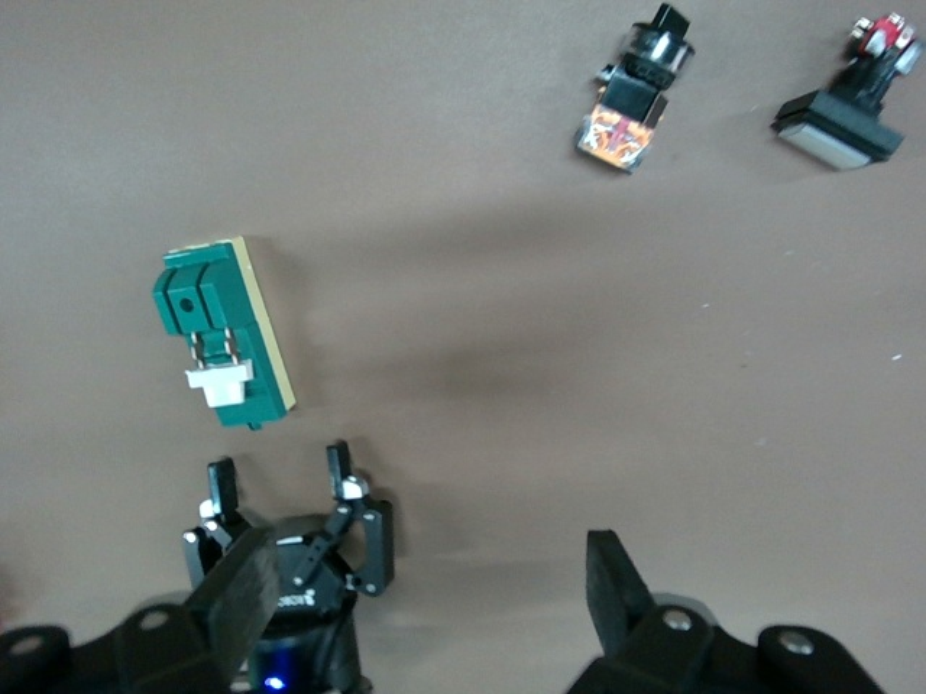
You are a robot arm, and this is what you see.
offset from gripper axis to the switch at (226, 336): Left by 13.5 centimetres, then up by 4.7 centimetres.
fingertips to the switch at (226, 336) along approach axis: 18.6 centimetres.
